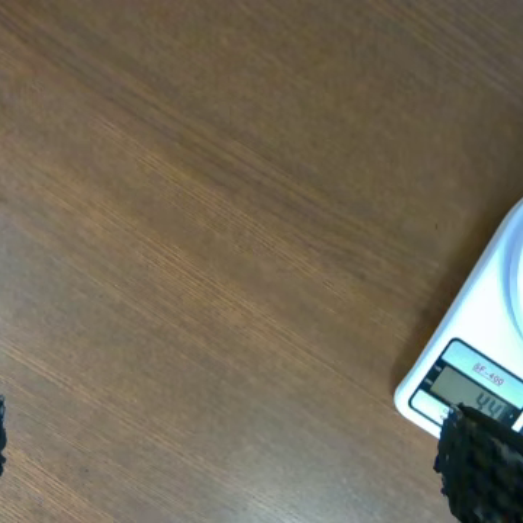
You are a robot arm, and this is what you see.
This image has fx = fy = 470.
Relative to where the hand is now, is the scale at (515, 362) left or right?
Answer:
Right.
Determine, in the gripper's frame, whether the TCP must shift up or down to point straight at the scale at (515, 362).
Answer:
Down.
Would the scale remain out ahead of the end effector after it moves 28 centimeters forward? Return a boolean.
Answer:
False
